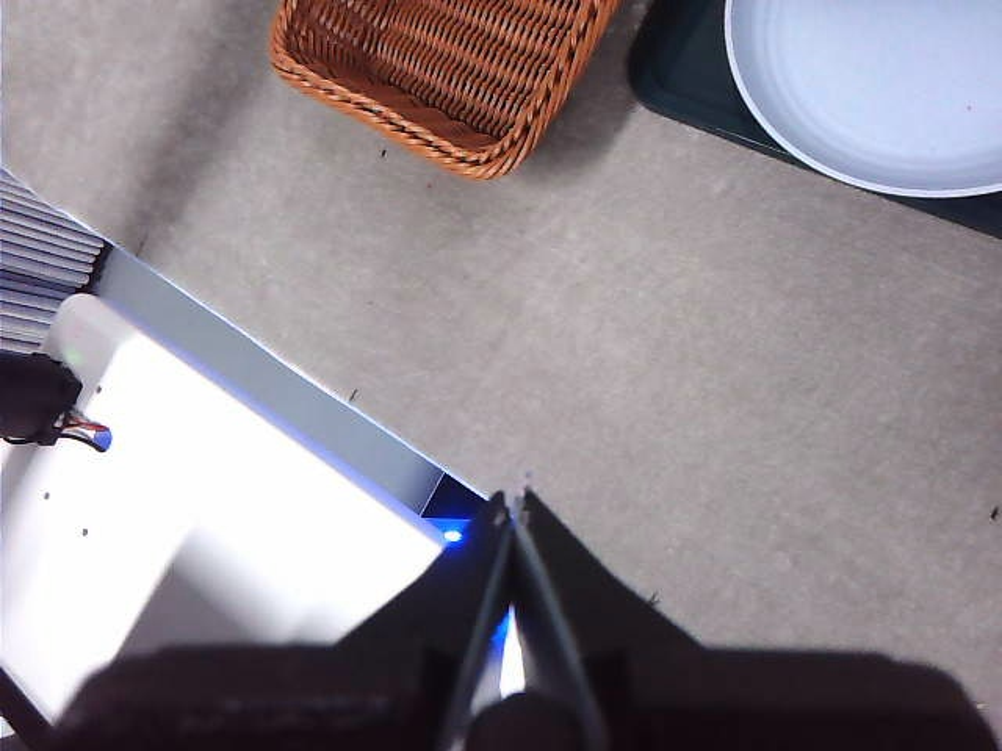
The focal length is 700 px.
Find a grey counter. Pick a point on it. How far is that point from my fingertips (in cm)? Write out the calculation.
Where the fingertips would meet: pixel (512, 509), depth: about 13.4 cm
Grey counter: pixel (656, 360), depth: about 37.6 cm
Ahead = object depth - fingertip depth = 37.6 - 13.4 = 24.2 cm
Right of the fingertips: about 7.7 cm
Down from the fingertips: about -3.3 cm
Straight-line distance = sqrt(ahead^2 + right^2 + down^2) = sqrt(24.2^2 + 7.7^2 + (-3.3)^2) = 25.6 cm
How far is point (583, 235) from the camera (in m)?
0.398
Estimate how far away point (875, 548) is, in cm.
33.1
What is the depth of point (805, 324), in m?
0.351
